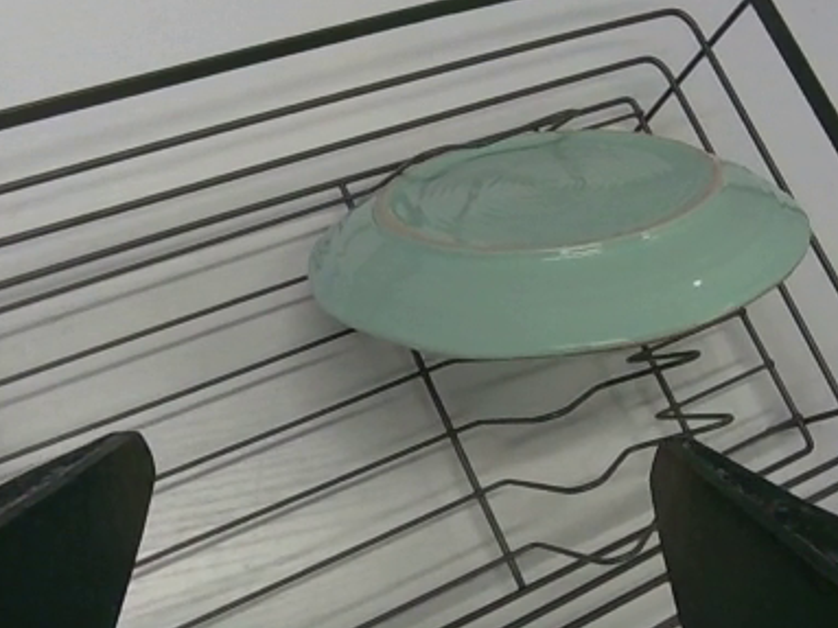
end effector approach offset of the dish rack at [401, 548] (centimetres) = 9.5
hand lateral shift for the dish rack (centimetres) = 0.9 left
end effector approach offset of the pale mint-green plate at [537, 243] (centimetres) = 12.6
the pale mint-green plate at [537, 243] horizontal side vs hand = right
